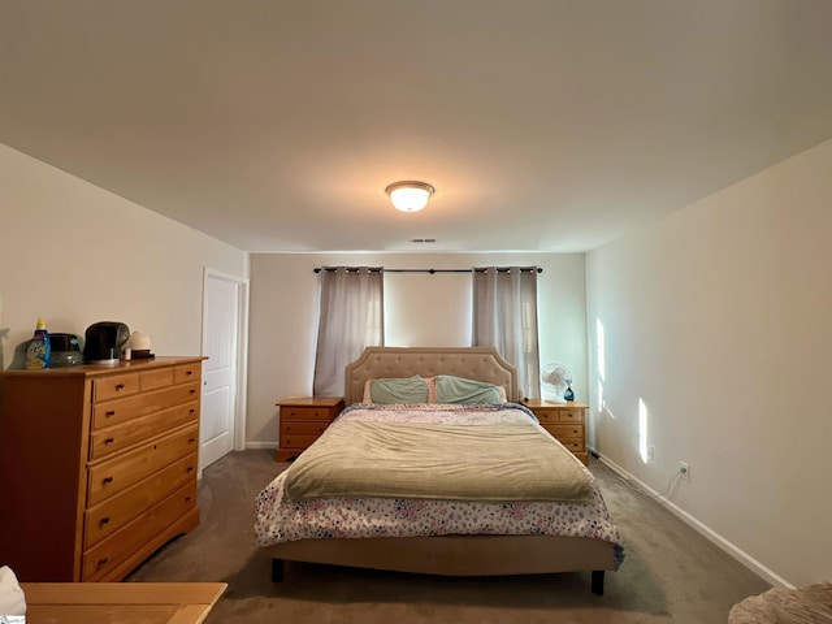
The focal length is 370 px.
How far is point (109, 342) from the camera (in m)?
2.28
